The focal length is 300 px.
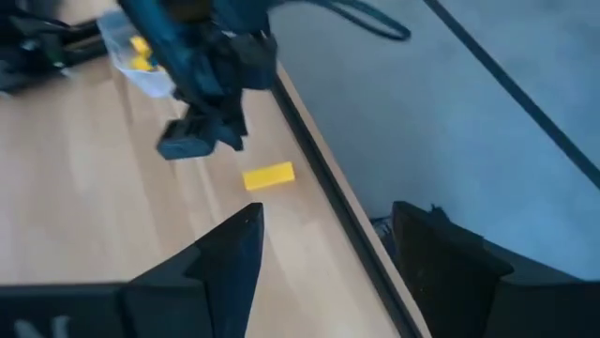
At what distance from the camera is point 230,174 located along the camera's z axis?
1.523 ft

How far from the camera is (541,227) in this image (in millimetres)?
1198

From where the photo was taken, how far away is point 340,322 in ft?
1.262

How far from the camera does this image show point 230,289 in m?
0.074

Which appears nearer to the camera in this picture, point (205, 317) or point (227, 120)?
point (205, 317)

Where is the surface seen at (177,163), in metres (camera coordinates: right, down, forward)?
(-0.185, -0.007, 0.472)

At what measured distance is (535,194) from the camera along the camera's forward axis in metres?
1.250

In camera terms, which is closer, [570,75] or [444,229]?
[444,229]

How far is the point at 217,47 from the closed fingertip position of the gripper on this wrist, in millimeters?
237

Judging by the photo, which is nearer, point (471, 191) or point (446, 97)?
point (471, 191)

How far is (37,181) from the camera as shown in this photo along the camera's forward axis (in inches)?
18.31

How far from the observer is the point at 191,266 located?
0.065m

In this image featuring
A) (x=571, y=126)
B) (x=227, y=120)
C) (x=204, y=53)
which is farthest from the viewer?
(x=571, y=126)

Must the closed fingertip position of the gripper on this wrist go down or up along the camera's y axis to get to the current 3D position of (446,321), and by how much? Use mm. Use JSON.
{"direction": "down", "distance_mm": 18}

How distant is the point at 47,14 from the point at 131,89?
226 millimetres

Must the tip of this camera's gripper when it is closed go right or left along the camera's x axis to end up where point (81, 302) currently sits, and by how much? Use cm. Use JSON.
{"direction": "left", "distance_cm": 3.7}

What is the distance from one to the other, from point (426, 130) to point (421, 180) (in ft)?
0.803

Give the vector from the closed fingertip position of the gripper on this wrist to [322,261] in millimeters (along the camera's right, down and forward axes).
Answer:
(23, 107, 304)

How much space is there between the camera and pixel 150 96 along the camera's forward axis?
1.704ft

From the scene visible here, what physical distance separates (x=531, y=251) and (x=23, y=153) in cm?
153.6

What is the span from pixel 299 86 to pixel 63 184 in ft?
3.818

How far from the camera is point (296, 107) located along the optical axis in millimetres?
488

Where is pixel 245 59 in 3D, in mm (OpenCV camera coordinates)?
(-49, -103, 290)

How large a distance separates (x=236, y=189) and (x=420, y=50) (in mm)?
1456

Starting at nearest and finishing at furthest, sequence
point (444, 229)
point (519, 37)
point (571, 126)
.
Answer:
point (444, 229) < point (571, 126) < point (519, 37)

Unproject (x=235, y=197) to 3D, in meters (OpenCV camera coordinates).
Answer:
(-0.090, 0.043, 0.451)

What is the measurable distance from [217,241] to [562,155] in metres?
1.703
